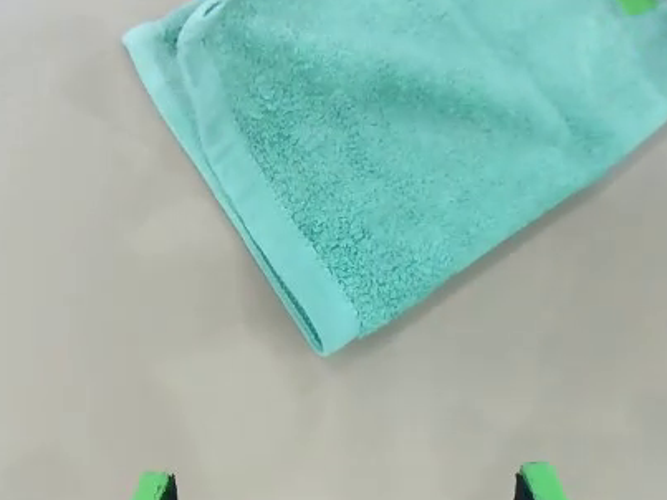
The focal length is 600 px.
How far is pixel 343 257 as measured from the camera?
26.6 centimetres

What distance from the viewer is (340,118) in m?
0.274

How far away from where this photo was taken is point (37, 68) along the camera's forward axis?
23.5 cm

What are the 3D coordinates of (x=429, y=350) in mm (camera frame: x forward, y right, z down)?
(275, 45, 46)

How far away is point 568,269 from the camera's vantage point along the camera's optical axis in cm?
30.5

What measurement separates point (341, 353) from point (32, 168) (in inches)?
6.19

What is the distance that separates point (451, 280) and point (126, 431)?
0.163m

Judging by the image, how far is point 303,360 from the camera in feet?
0.843

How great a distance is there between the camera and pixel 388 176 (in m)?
0.278

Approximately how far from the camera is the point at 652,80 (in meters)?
0.340

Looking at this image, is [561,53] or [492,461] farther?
[561,53]

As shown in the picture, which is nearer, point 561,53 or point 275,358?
point 275,358

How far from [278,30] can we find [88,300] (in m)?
0.148

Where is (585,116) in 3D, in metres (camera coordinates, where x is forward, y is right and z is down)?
(0.320, 0.143, -0.079)

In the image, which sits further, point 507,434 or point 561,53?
point 561,53

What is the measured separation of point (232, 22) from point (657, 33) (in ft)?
0.926

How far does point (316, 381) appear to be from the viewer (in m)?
0.258
